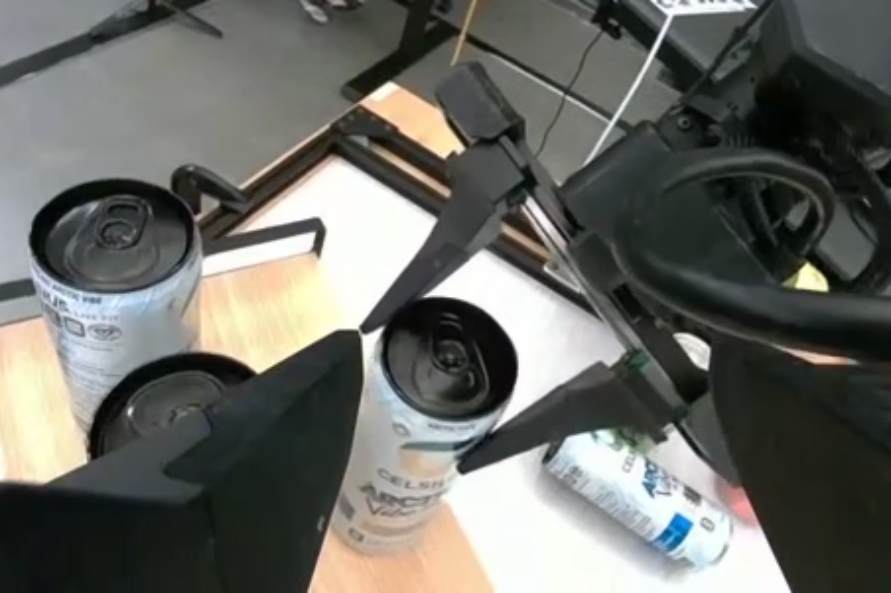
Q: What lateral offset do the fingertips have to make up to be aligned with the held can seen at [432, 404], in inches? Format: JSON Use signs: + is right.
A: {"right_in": -1.0}
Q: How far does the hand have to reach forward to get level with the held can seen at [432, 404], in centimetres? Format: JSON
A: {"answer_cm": 9.7}
